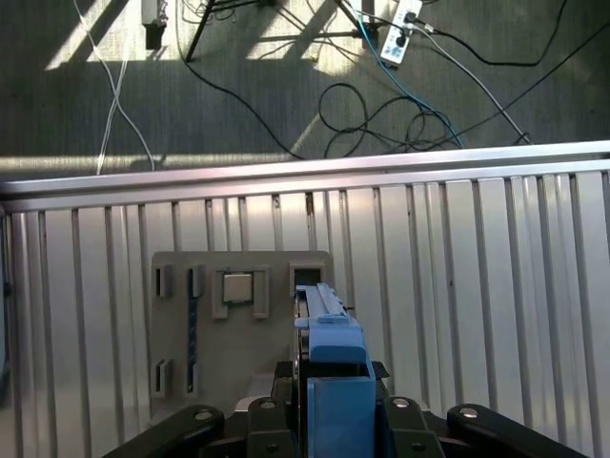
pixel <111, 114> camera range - 1.3m
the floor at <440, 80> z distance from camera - 1.3m
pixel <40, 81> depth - 1.3m
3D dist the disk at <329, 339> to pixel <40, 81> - 1.6m
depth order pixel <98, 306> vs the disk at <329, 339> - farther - pixel <98, 306>
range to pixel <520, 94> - 1.3m
